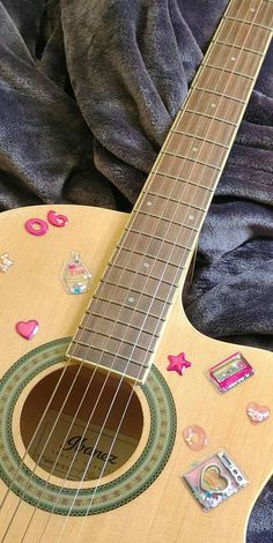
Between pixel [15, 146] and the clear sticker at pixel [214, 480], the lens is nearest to the clear sticker at pixel [214, 480].
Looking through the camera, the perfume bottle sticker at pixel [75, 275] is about 87.2 centimeters away.
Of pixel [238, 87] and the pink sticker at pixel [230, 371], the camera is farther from pixel [238, 87].
